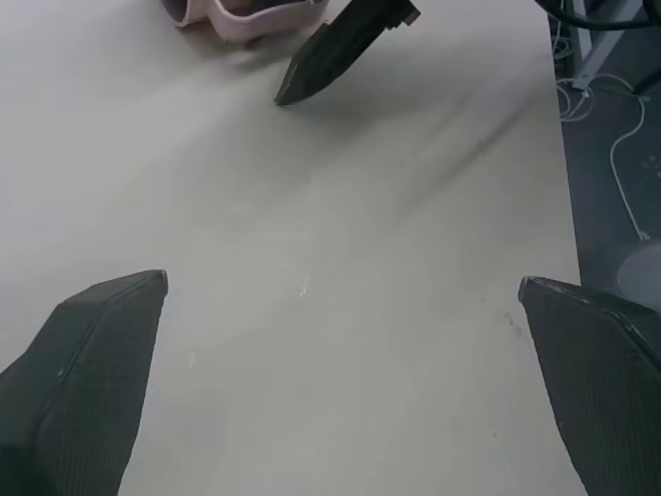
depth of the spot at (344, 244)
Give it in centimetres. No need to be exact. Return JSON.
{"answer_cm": 24}
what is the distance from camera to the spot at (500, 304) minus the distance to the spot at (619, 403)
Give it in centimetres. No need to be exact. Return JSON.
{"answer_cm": 16}
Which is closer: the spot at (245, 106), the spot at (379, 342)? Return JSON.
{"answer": "spot at (379, 342)"}
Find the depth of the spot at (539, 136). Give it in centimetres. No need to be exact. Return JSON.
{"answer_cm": 29}
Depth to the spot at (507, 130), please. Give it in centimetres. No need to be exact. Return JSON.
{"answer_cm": 29}
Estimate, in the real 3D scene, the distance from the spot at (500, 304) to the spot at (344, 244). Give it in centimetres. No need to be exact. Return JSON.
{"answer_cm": 7}
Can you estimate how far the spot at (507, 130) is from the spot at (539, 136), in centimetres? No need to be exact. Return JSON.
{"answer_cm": 2}
